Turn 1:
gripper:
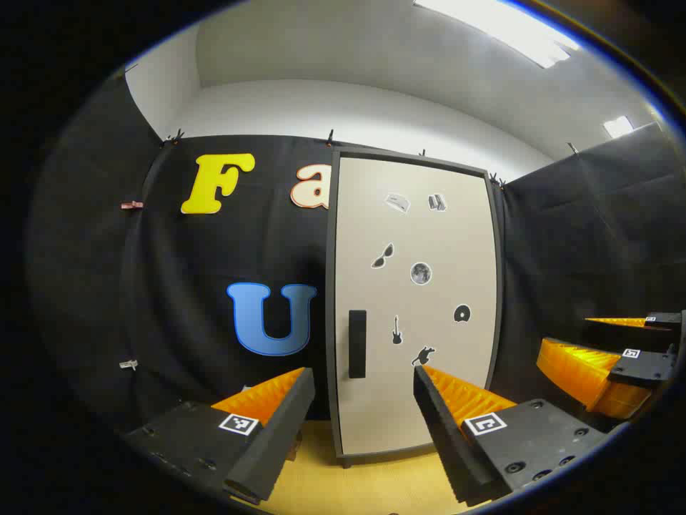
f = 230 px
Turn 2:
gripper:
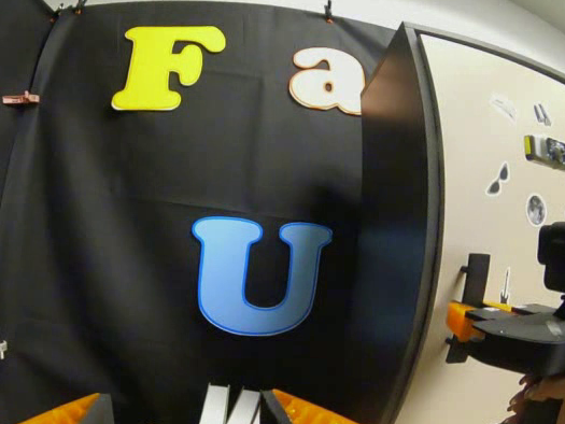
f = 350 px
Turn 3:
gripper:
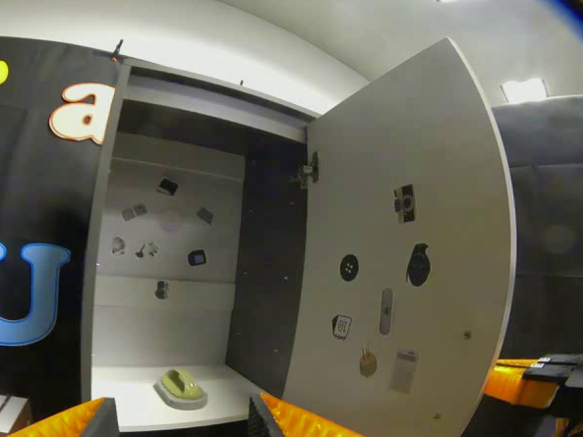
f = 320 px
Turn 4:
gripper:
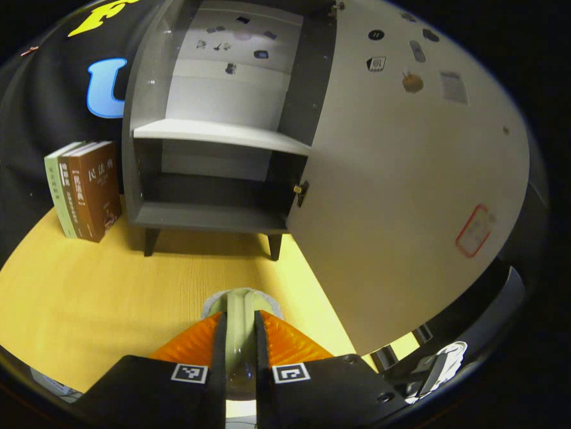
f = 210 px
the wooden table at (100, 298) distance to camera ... 24.5 cm
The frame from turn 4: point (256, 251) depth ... 53.8 cm
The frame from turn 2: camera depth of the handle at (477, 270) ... 35.6 cm
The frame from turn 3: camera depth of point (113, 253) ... 61.0 cm
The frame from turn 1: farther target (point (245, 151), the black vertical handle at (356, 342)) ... point (245, 151)
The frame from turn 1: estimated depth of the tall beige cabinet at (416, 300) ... 40.5 cm
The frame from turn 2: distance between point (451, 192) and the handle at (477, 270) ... 11.5 cm
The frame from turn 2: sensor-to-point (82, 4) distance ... 75.3 cm
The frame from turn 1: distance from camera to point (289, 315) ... 83.7 cm
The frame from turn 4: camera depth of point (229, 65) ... 44.6 cm
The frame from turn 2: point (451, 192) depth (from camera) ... 40.9 cm
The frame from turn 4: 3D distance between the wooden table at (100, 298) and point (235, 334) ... 37.6 cm
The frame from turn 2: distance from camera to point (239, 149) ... 84.2 cm
